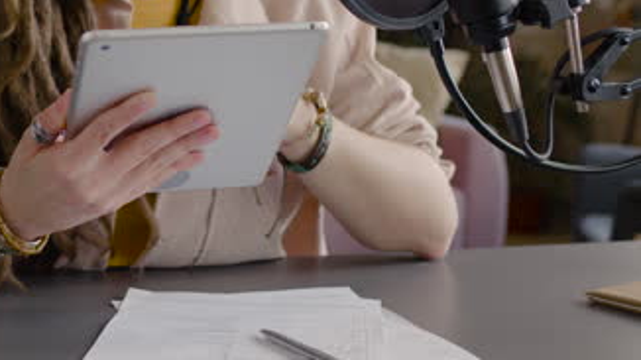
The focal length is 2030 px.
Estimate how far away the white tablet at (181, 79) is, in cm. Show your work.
Edges: (69, 105), (303, 95)
True size: about 20.9 cm
Size in the image = sqrt((303 - 69)^2 + (105 - 95)^2) = 234 px
Depth = focal length * true size / size in the image = 2030 * 20.9 / 234 = 181.3 cm
